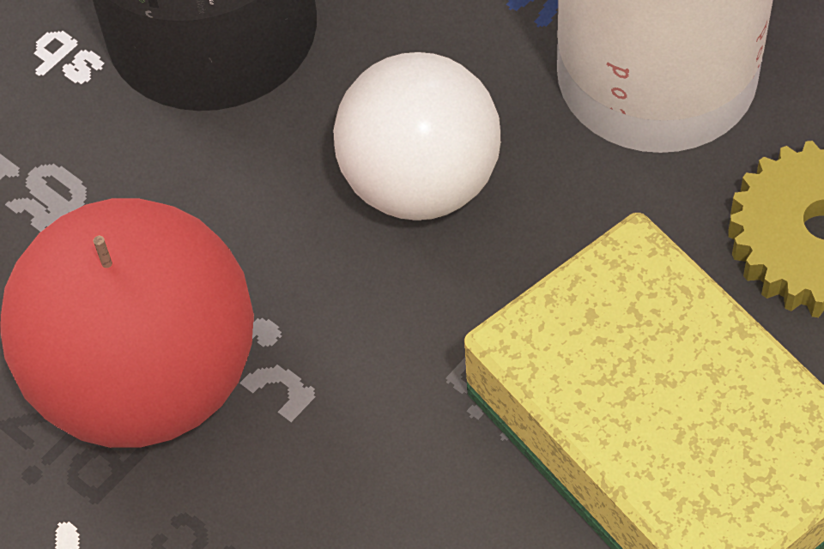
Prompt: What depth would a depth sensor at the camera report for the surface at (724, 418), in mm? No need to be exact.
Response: 446 mm.

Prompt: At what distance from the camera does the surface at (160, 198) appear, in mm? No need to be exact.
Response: 519 mm.

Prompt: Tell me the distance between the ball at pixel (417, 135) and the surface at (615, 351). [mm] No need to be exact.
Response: 73 mm.

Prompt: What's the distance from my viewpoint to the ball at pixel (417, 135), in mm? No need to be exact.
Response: 478 mm.

